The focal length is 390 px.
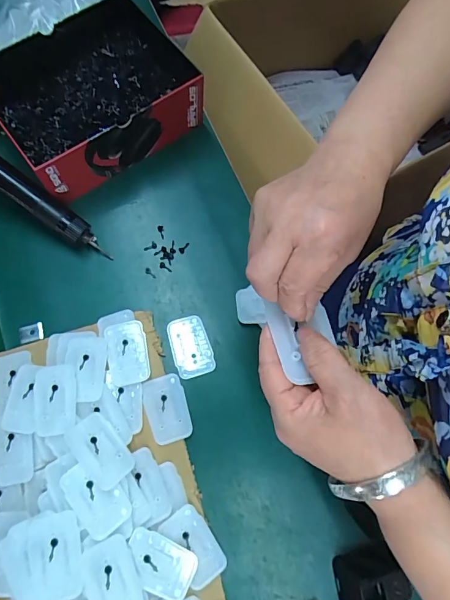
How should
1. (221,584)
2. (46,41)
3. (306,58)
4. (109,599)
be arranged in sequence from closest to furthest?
(109,599) < (221,584) < (46,41) < (306,58)

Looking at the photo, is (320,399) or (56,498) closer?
(320,399)

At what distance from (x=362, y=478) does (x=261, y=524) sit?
253mm

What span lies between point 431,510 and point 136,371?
1.021 ft

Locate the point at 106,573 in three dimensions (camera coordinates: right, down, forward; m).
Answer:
(-0.109, 0.249, 0.372)

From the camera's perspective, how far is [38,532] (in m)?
0.376

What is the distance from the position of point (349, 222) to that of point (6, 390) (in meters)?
0.405

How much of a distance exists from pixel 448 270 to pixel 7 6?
2.063 ft

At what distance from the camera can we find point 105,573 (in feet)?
1.220

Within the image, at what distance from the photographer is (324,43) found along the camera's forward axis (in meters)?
0.820

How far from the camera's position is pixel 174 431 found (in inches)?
17.38

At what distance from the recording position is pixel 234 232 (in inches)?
20.39

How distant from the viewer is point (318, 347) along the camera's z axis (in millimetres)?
250

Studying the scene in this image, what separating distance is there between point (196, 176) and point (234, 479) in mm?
386

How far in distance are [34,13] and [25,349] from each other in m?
0.471

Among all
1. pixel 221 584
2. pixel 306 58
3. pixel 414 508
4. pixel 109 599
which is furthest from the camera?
pixel 306 58

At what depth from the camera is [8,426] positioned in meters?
0.412

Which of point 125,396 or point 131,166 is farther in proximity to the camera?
point 131,166

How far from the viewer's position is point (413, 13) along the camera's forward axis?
0.903ft

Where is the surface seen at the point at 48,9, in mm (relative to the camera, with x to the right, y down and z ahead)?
(-256, -420, 531)

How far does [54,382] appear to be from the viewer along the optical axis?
41.9 cm

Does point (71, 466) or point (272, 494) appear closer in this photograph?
point (71, 466)

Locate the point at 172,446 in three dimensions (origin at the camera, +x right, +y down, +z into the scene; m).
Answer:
(-0.058, 0.158, 0.438)
